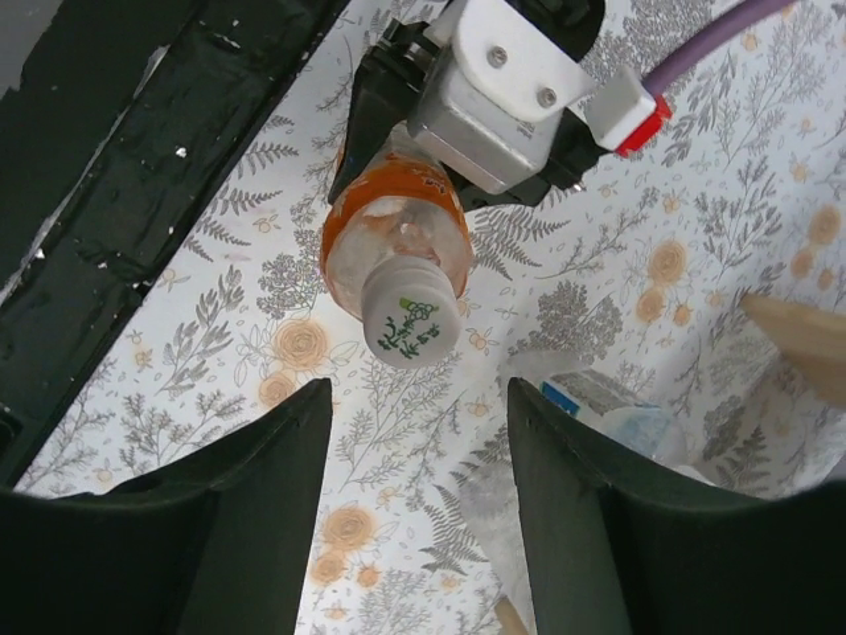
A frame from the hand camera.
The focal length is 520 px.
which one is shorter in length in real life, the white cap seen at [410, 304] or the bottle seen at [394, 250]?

The white cap

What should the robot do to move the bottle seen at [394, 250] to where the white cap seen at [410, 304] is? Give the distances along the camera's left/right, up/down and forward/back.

Right: 0.2 inches, down: 0.7 inches, back: 0.9 inches

